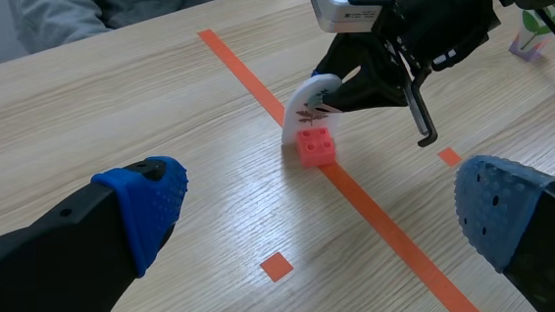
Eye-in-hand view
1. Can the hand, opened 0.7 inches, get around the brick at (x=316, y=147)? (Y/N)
N
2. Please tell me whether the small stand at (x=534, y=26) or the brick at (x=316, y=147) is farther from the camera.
small stand
